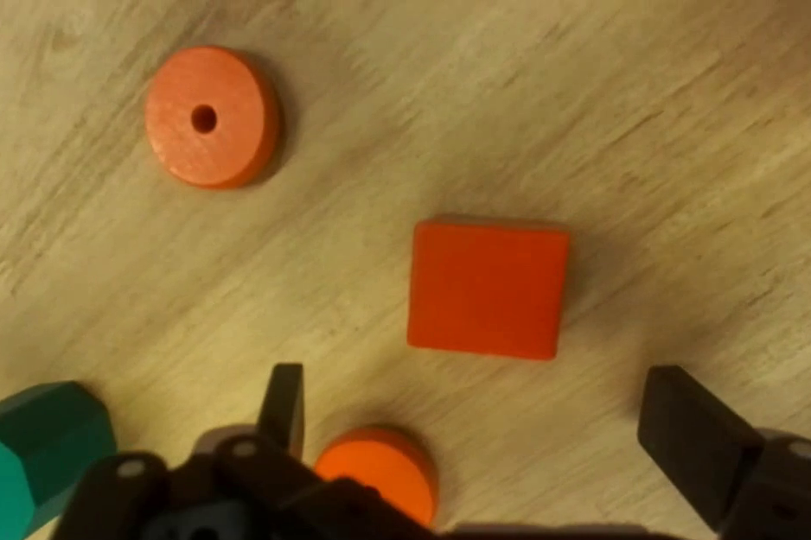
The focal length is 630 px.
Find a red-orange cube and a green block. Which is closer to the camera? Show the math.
Red-orange cube: pixel (488, 289), depth ≈ 13.6 cm
Green block: pixel (18, 467), depth ≈ 17.4 cm
Depths: 13.6 < 17.4
Answer: red-orange cube
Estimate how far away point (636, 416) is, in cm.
16.7
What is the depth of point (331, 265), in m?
0.179
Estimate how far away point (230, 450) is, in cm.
11.3
